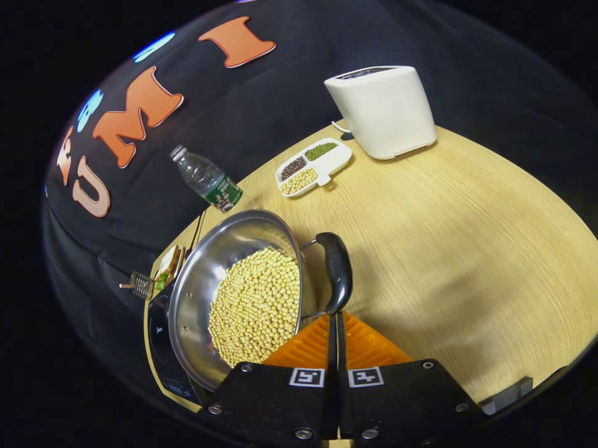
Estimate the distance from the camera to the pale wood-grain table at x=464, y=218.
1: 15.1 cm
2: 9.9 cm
1
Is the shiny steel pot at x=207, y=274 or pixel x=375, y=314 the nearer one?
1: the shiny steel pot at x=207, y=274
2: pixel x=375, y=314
2
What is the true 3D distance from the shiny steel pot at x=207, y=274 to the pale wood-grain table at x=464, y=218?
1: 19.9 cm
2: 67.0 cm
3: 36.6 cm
3
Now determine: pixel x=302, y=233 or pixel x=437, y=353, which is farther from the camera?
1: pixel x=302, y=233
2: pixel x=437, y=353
1
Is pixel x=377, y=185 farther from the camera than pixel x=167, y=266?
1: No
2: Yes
1
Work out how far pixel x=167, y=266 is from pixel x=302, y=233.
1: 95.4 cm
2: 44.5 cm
2
